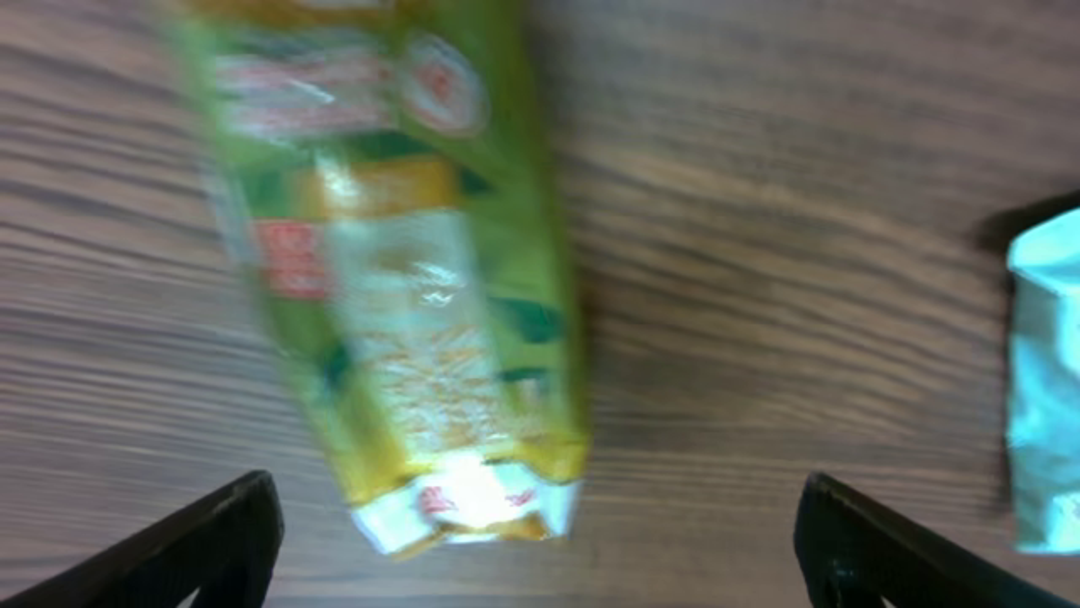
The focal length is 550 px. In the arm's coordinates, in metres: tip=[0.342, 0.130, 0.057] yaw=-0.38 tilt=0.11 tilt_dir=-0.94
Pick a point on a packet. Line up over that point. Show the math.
Packet: pixel (1043, 259)
Spot straight below the gripper: (513, 316)
Error right in the image: about 0.139 m
Error up in the image: about 0.018 m
Image right, in the arm's axes = (cos(yaw), sin(yaw)) = (cos(-0.38), sin(-0.38)) = (0.929, -0.371)
Image up, in the arm's axes = (-sin(yaw), cos(yaw)) = (0.371, 0.929)
Move = error right * image right + error up * image up = 0.139 * (0.929, -0.371) + 0.018 * (0.371, 0.929) = (0.136, -0.035) m
Goal = tip + move = (0.342, 0.130) + (0.136, -0.035) = (0.478, 0.095) m
Length of the move = sqrt(0.136^2 + (-0.035)^2) = 0.140 m
Lined up to begin with (within 0.02 m)? 0.140 >= 0.02, so no
